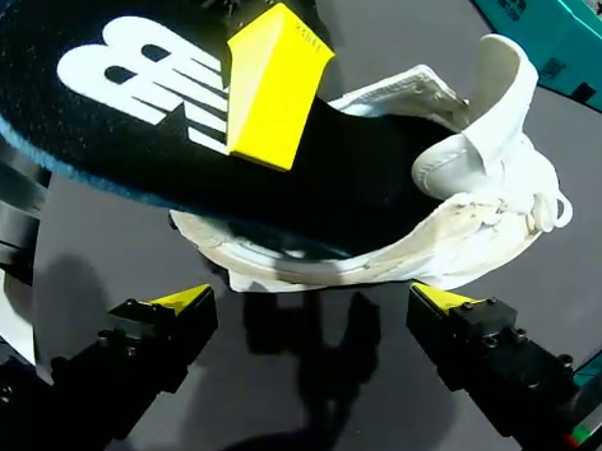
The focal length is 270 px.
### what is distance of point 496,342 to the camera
about 2.3 inches

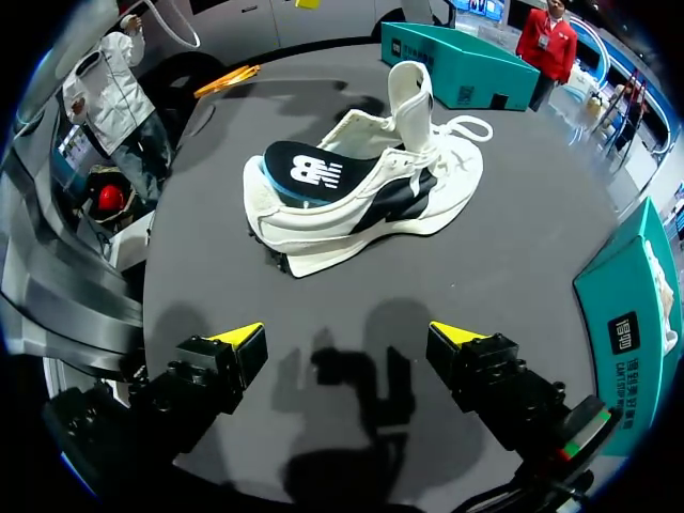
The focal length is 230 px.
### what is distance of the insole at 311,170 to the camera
about 6.9 inches

